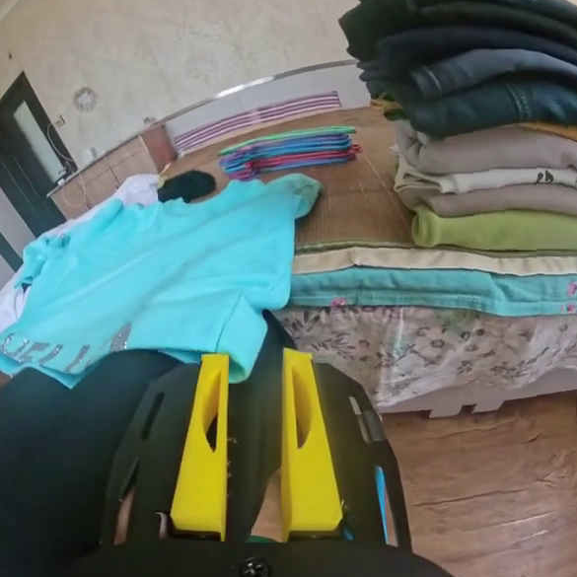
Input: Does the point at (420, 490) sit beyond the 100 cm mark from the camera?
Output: no
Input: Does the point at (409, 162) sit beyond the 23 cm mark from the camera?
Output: yes
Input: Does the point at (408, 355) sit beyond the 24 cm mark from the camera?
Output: yes
